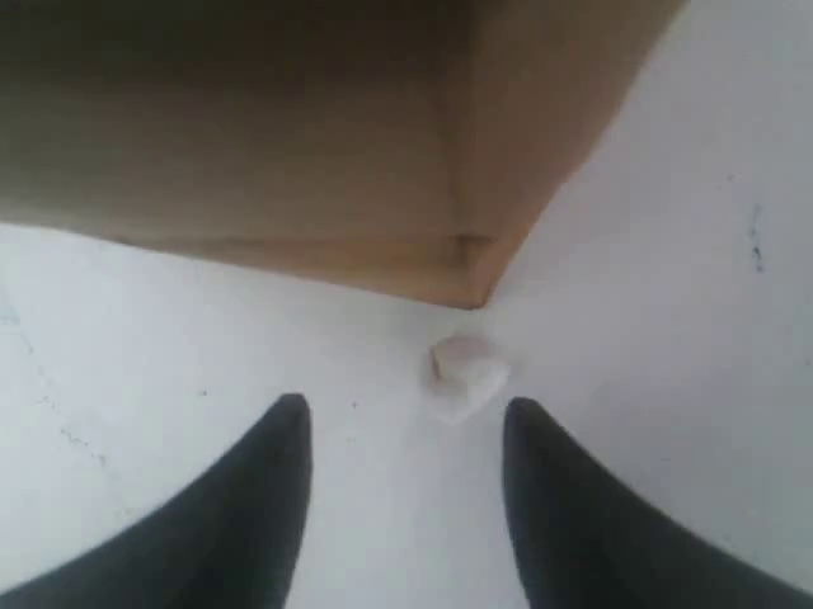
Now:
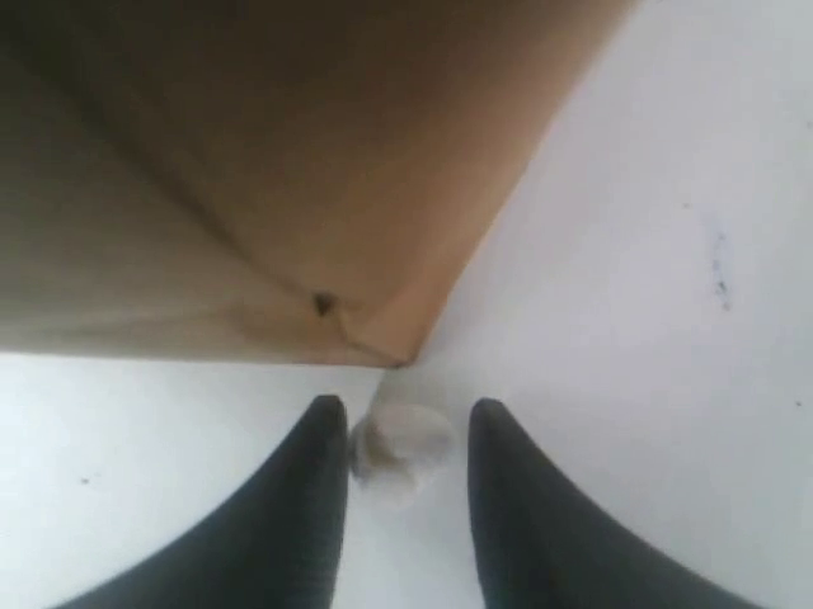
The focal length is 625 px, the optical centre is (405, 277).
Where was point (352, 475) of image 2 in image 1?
[423, 398]
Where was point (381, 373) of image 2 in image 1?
[451, 315]
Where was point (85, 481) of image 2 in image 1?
[204, 393]
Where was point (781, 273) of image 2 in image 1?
[811, 247]
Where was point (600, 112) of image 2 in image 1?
[657, 97]
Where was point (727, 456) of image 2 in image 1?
[751, 403]
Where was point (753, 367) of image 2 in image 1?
[780, 327]
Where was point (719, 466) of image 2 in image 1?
[743, 411]
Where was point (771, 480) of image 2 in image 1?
[789, 426]
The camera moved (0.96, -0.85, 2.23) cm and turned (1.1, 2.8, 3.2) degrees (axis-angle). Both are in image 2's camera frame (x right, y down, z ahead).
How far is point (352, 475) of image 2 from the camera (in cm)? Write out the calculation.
Same point in image 1: (423, 398)
Lens distortion: small
Corrected for the turn = (423, 398) rotated by (-1.1, -2.8, -3.2) degrees = (400, 410)
Parallax in y = 410 − 475 = -65 px
Pixels from centre = 410 − 277 = 133 px
Depth = (focal length × move down − pixels from centre × move ahead) / parallax = (625 × (-0.85) − 133 × 2.23) / (-65) = (-531.25 − 296.59) / (-65) = -827.84 / (-65) = 12.7 cm
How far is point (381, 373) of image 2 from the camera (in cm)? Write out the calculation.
Same point in image 1: (451, 315)
Lens distortion: small
Corrected for the turn = (451, 315) rotated by (-1.1, -2.8, -3.2) degrees = (423, 325)
Parallax in y = 325 − 373 = -48 px
Pixels from centre = 325 − 277 = 48 px
Depth = (focal length × move down − pixels from centre × move ahead) / parallax = (625 × (-0.85) − 48 × 2.23) / (-48) = (-531.25 − 107.04) / (-48) = -638.29 / (-48) = 13.3 cm
